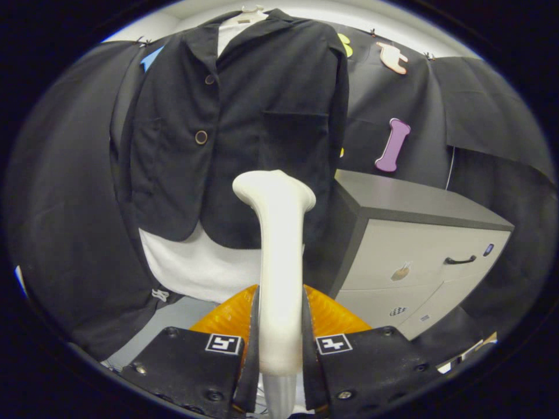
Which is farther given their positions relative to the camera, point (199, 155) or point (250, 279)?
point (250, 279)

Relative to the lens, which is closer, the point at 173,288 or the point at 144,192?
the point at 144,192

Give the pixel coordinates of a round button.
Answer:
(201, 137)

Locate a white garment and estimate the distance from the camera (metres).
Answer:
(197, 267), 0.312 metres

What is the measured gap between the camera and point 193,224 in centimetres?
27.8

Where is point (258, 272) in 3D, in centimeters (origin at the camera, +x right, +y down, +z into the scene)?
(-3.9, 13.0, 31.9)

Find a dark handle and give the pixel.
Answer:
(460, 260)

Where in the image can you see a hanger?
(249, 13)

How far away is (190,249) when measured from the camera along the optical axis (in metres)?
0.30

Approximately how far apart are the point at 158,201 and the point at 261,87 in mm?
278

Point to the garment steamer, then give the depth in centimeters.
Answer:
[278,256], 13.3 centimeters

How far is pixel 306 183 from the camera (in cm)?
28.9

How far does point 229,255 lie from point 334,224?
7.45 inches

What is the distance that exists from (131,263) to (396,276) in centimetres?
133.4

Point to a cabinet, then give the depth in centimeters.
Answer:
[418,256], 23.7 centimeters

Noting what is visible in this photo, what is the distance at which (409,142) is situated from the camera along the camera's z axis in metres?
0.70

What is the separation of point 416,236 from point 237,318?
26.4cm

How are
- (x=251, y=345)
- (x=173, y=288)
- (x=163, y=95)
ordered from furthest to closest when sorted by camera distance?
(x=173, y=288)
(x=163, y=95)
(x=251, y=345)

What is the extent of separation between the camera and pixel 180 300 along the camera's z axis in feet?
3.92

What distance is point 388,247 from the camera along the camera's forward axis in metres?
0.23

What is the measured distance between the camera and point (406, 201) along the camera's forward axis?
253 mm

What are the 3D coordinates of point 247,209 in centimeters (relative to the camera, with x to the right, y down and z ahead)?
(-5.1, 0.0, 29.2)

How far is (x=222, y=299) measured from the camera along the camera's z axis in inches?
13.37
